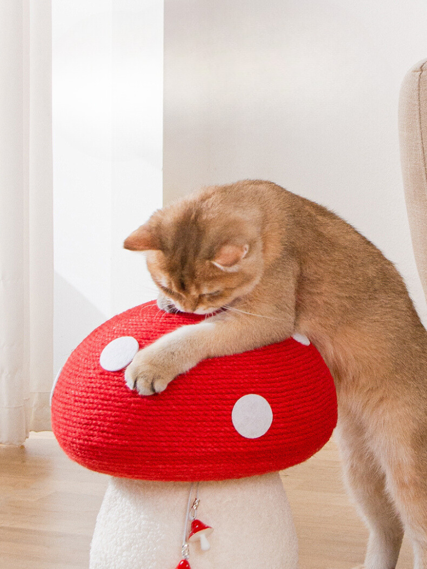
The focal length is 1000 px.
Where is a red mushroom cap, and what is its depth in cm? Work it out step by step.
Pixel: (193, 408)
Edges: (51, 406), (336, 410)
Apparent size = sqrt((336 - 51)^2 + (410 - 406)^2) = 285 px
Actual size: about 30.0 cm
Depth = focal length * actual size / apparent size = 1000 * 30.0 / 285 = 105.3 cm
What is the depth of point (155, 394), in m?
1.042
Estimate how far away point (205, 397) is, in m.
1.040
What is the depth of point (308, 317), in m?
1.225
